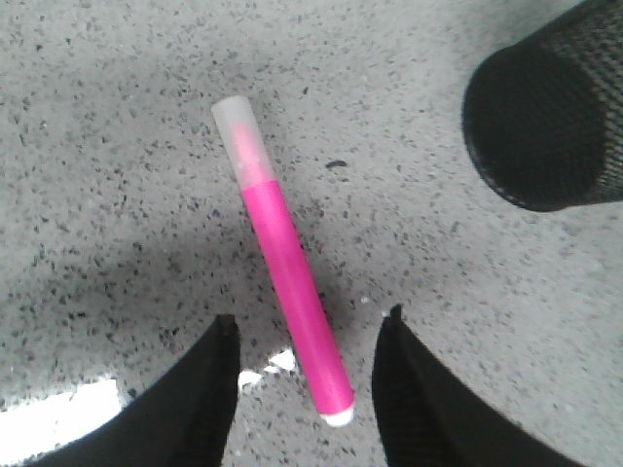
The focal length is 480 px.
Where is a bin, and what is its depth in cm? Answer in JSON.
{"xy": [550, 117], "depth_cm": 18.2}
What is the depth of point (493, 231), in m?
0.224
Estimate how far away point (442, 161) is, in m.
0.220
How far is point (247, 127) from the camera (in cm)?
18.6
